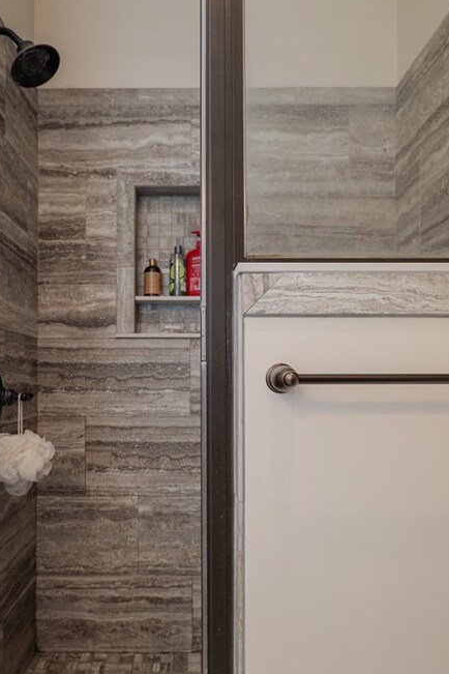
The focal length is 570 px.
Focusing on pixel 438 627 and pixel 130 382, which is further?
pixel 130 382

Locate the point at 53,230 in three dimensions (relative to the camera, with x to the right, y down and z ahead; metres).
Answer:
(-0.68, -0.42, 2.24)

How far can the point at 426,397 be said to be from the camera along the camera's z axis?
928 mm

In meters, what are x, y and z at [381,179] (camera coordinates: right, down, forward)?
(0.26, -0.26, 0.99)

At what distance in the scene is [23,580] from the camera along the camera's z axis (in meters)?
1.99

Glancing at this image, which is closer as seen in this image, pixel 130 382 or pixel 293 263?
pixel 293 263

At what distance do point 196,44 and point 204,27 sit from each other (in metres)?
1.52

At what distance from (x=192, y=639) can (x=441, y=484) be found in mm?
1622

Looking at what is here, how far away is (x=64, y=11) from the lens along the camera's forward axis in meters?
2.31

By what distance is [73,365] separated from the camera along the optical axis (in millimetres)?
2225

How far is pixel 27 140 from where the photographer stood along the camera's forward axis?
2105 millimetres

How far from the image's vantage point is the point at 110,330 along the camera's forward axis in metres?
2.23

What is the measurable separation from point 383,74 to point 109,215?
1435 mm

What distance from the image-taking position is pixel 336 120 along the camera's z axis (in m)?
1.00

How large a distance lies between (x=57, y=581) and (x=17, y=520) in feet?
1.27

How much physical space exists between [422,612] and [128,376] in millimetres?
1529

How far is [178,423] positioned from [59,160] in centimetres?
114

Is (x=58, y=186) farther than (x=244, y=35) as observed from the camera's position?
Yes

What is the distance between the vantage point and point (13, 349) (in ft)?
6.32

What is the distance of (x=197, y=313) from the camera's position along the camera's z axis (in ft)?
7.64

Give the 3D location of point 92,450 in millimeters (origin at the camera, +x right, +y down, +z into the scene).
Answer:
(-523, 452, 2213)
